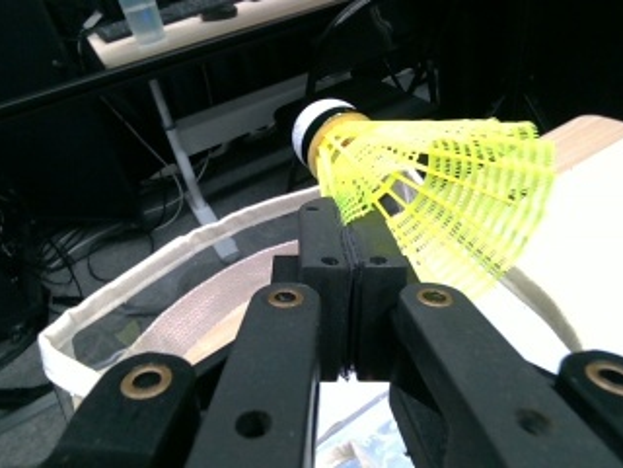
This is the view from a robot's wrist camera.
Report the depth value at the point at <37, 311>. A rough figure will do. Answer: About 139 cm.
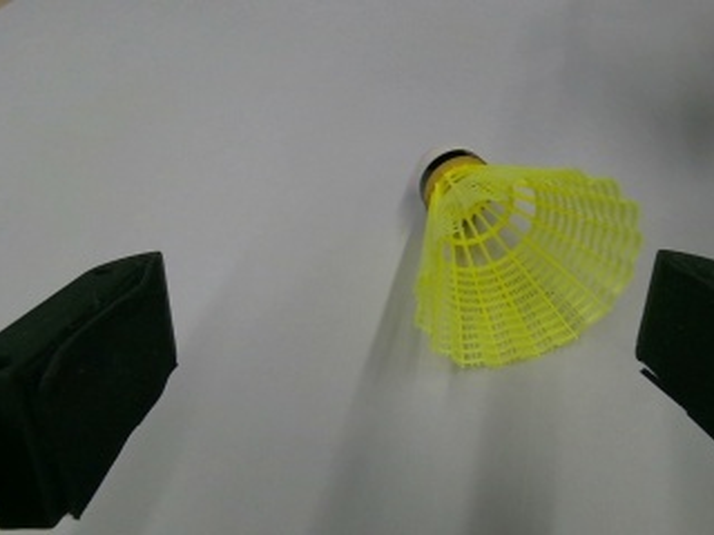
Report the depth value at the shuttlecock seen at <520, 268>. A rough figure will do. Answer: About 17 cm.
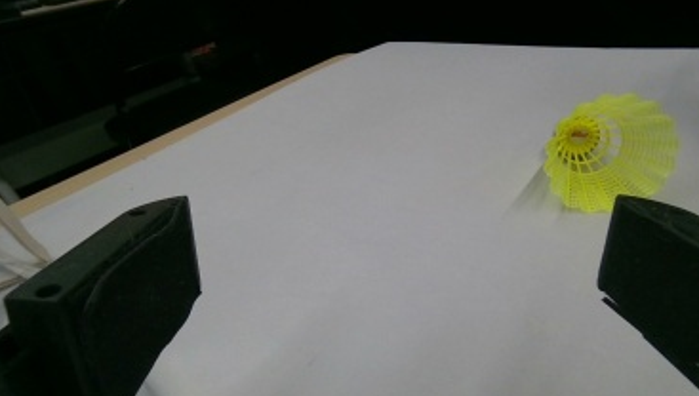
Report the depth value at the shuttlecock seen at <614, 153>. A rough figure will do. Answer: About 23 cm.
